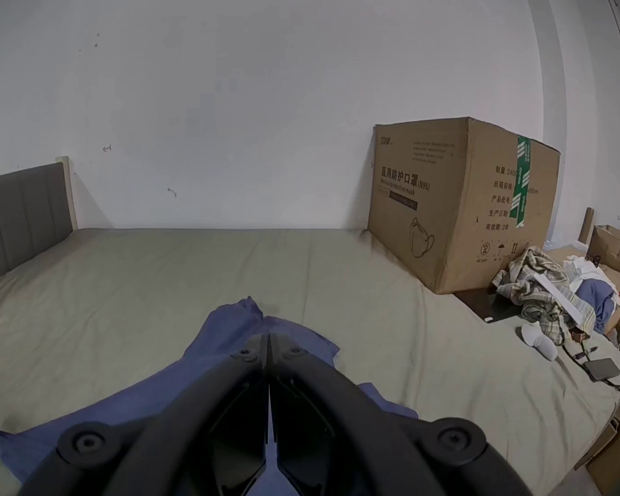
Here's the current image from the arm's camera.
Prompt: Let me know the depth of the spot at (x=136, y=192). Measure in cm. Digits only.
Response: 98.2

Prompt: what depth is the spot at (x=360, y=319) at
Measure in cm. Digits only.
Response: 58.2

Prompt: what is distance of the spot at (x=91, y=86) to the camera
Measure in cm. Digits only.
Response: 73.4

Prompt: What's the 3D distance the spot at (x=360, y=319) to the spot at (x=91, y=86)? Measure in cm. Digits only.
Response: 144.9

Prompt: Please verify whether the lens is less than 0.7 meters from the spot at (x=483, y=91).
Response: no

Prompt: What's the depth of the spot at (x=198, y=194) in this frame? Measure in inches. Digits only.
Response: 41.0

